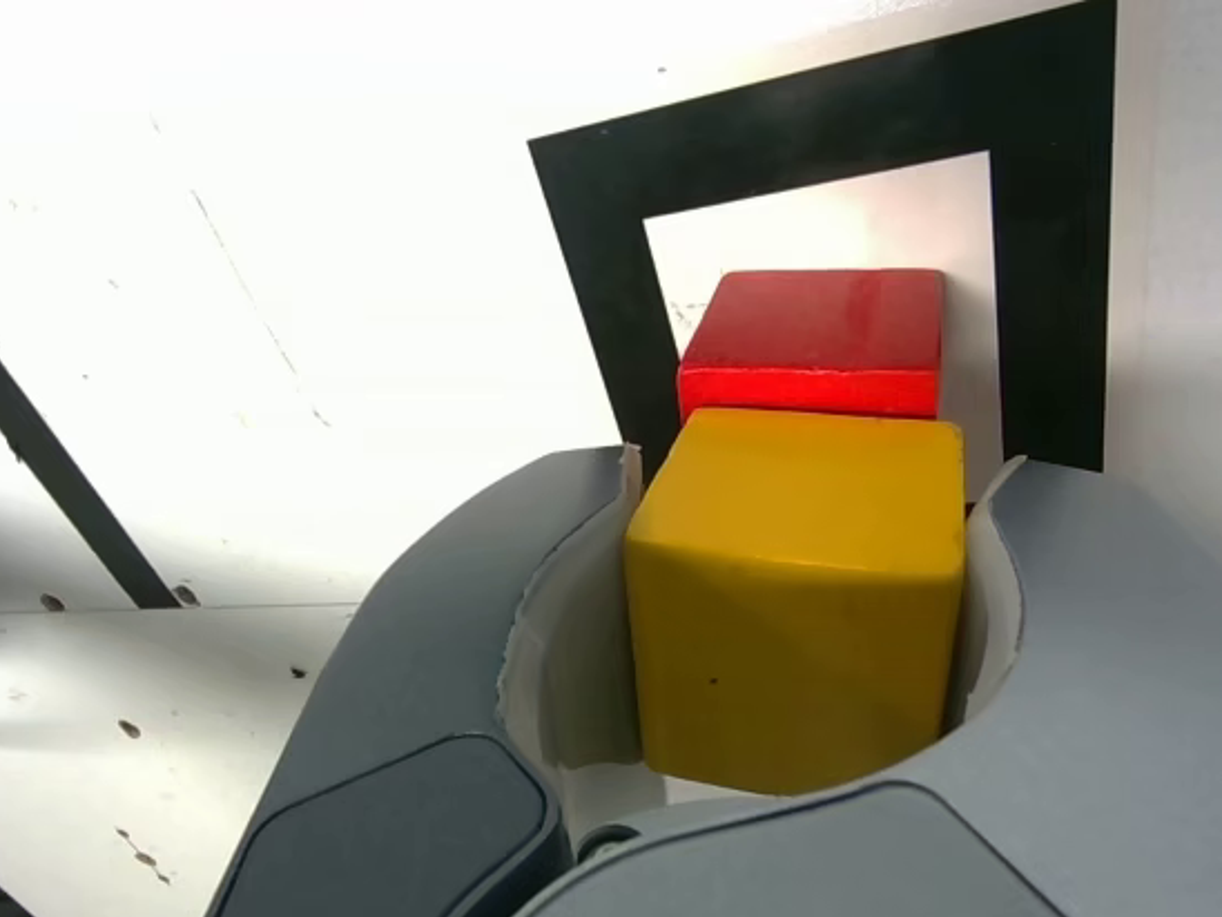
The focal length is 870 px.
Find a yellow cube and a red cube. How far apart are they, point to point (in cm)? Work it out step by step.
Yellow cube: at (794, 545), depth ≈ 10.2 cm
Red cube: at (786, 340), depth ≈ 14.0 cm
Difference in the image plane ≈ 3.3 cm
Depth difference = 14.0 − 10.2 = 3.8 cm
Straight-line distance = √(difference in the image plane² + depth difference²) = √(3.3² + 3.8²) = 5.0 cm
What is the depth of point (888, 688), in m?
0.103
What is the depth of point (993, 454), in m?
0.175
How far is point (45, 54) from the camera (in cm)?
17.7
